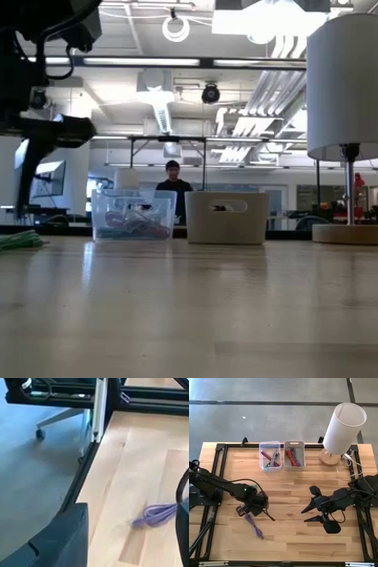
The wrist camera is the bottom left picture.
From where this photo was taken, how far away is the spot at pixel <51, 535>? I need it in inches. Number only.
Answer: 3.1
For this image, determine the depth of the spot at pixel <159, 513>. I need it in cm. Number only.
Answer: 50.0
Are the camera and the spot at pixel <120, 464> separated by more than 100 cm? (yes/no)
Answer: no
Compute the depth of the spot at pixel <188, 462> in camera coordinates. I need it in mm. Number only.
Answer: 570
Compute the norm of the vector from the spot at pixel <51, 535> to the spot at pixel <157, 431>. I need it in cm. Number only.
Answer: 58.8
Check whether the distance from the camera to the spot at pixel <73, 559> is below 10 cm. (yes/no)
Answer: yes
